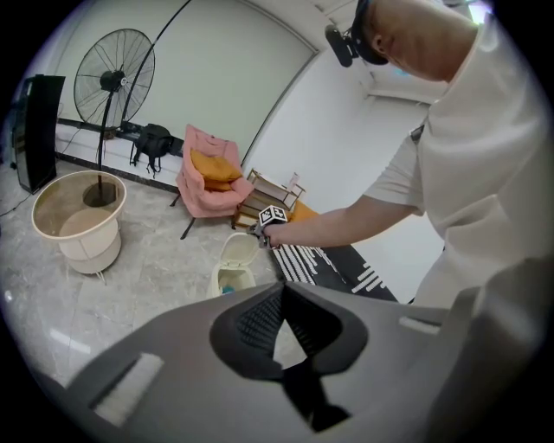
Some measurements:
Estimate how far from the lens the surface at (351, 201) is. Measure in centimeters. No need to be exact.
approximately 149 cm

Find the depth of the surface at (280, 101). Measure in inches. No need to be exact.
approximately 52 in

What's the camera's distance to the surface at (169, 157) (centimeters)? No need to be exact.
approximately 126 cm

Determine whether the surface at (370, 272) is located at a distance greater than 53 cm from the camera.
yes

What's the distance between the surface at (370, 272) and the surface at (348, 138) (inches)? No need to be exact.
approximately 73 in

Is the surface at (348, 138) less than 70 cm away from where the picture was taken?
no

